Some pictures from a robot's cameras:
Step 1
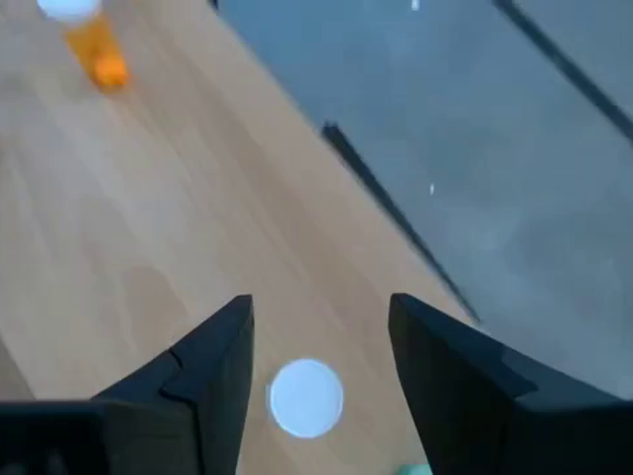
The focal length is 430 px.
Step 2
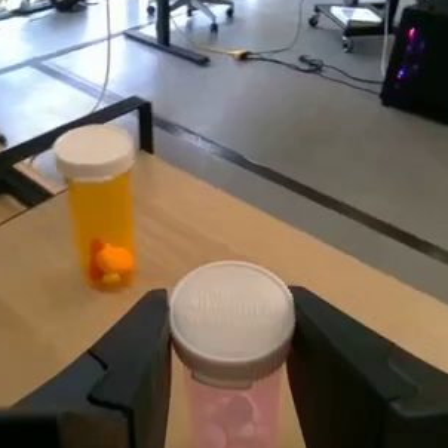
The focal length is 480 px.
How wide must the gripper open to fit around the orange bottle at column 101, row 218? 2.3 centimeters
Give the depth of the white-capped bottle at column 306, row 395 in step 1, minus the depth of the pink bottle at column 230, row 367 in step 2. 6.3 centimeters
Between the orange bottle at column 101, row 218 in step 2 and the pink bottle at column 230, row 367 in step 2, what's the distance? 10.0 centimeters
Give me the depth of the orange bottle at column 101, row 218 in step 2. 17.4 centimeters
